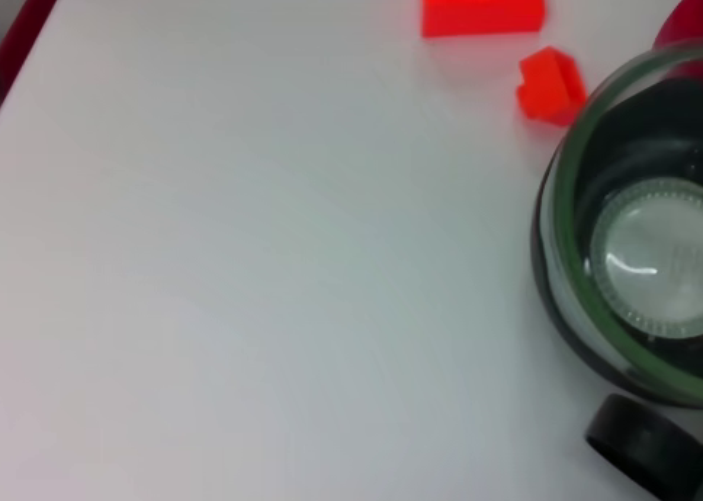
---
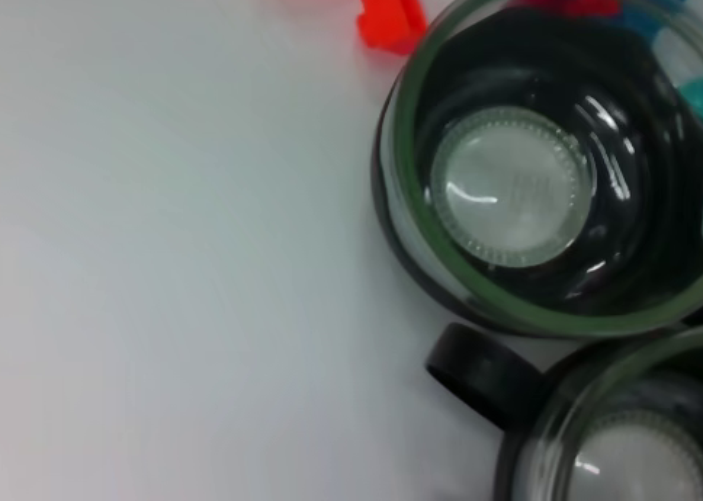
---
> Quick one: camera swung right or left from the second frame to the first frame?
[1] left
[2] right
1
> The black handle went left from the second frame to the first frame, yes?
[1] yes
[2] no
2
